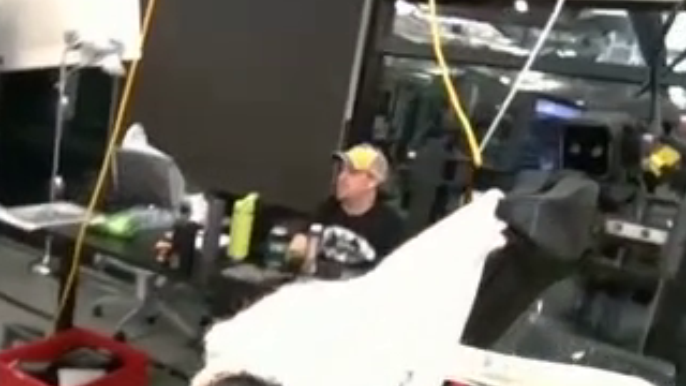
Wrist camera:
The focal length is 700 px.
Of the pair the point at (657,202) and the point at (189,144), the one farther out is the point at (189,144).
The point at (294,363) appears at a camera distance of 0.09 m.
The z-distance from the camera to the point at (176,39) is 3.65 m.
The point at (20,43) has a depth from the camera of 4.06 m.
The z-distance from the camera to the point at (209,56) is 3.60 m.
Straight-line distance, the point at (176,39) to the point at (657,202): 3.39 m.
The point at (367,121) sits 3.42 m from the camera.
